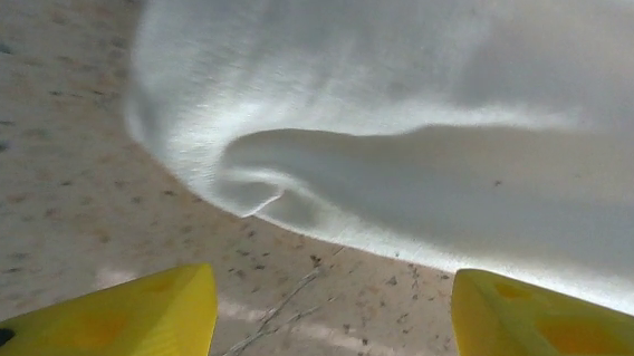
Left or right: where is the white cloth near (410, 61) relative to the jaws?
Should be right.
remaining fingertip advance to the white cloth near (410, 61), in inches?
Approx. 2 inches.
